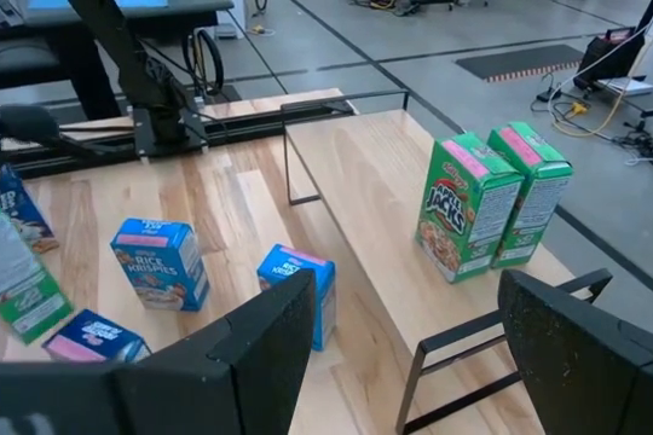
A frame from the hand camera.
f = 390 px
<question>Right or left: which way to slide the gripper toward the green box @ x=544, y=168? Tell me briefly.</question>
<answer>Right, judging by the image.</answer>
<question>Right or left: which way to slide the gripper toward the blue box @ x=91, y=340? Tell me briefly.</question>
<answer>Left, judging by the image.</answer>
<question>In the gripper frame, how far must I translate up or down so I'm aligned with the blue box @ x=91, y=340? Tell me briefly.</question>
<answer>15.7 cm down relative to the gripper axis.</answer>
<question>Question for the scene: gripper goes 10 cm ahead in its facing direction — is the blue box @ x=91, y=340 still beyond it?</question>
<answer>yes</answer>
